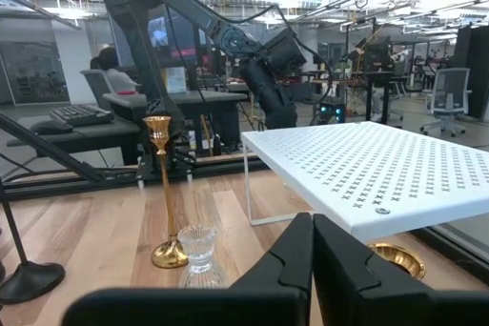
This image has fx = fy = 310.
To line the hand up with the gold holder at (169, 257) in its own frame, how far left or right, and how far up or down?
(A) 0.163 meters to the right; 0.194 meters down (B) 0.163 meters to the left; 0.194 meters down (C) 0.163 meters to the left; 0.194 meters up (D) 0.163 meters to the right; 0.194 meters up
B
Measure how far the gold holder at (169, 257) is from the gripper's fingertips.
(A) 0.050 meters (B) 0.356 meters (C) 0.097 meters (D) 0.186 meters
B
